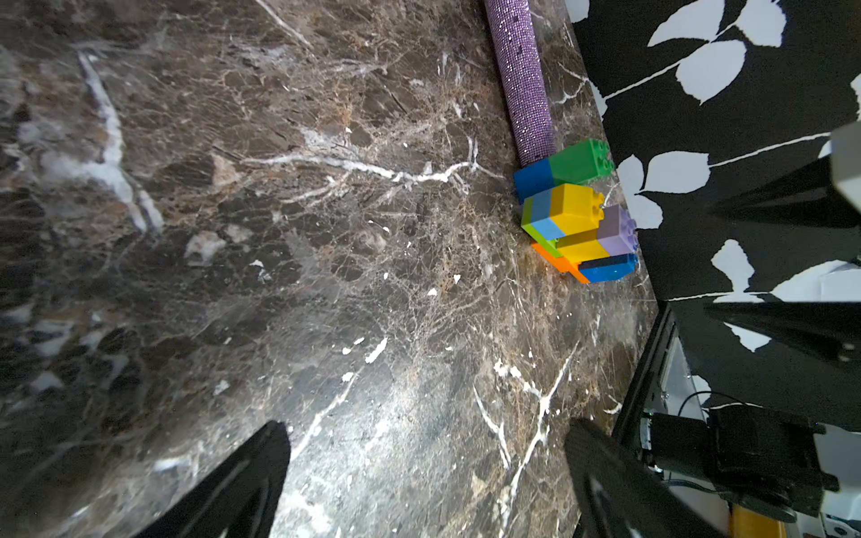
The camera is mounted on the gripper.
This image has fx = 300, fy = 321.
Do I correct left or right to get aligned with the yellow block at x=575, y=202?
right
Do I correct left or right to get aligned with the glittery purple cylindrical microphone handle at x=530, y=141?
right
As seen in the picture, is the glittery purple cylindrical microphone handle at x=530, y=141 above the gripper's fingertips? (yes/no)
yes
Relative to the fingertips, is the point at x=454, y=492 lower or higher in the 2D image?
lower
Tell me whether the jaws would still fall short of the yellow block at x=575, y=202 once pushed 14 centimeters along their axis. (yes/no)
yes
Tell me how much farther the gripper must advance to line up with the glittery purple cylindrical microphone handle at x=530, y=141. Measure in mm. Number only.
263
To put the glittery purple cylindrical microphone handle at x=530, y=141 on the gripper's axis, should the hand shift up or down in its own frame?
up
